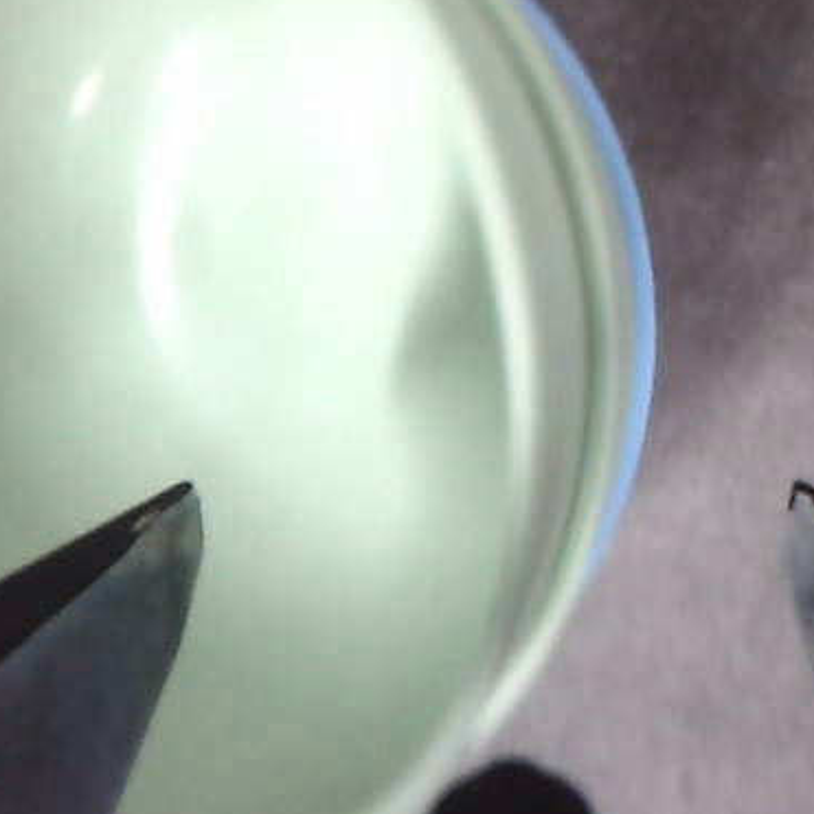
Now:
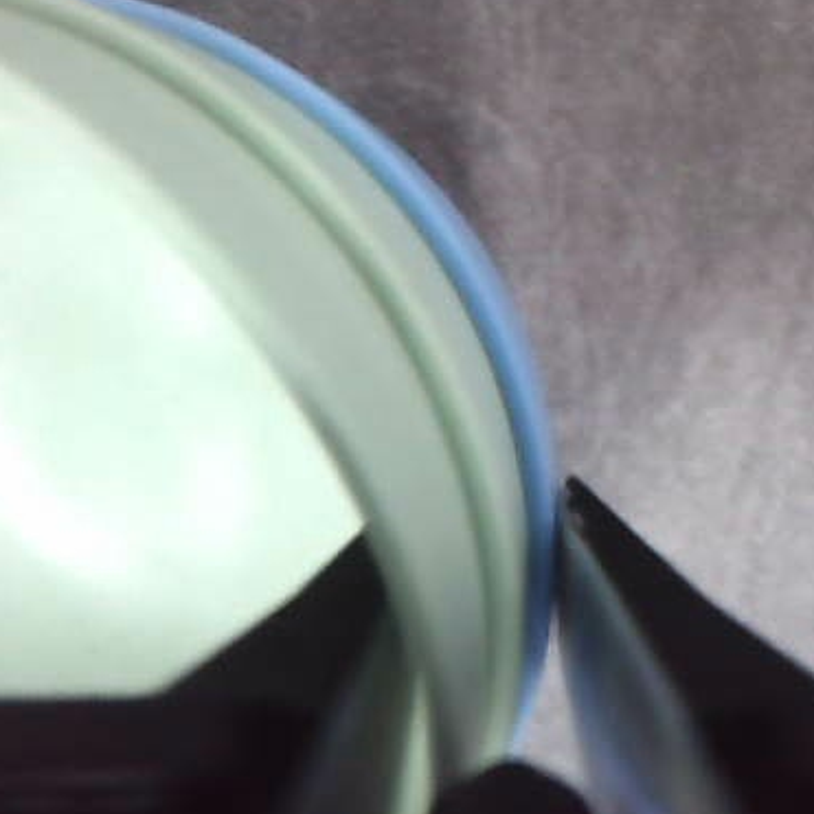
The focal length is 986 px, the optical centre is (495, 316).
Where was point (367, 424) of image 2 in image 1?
moved
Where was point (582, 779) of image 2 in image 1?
out of view
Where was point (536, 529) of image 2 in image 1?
moved
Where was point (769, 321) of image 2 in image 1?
out of view
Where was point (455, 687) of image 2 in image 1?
moved
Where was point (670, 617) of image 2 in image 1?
on the gripper
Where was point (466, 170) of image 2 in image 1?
out of view
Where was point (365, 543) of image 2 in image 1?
on the gripper
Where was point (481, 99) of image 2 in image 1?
out of view
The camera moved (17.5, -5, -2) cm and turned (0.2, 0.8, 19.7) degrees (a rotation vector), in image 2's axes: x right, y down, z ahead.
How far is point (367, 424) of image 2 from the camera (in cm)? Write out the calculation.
Match in image 1: it moved, so can't triangulate
Estimated depth ≈ 9.0 cm
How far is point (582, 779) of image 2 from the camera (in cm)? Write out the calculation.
Match in image 1: out of view, so can't triangulate
Estimated depth ≈ 18.4 cm
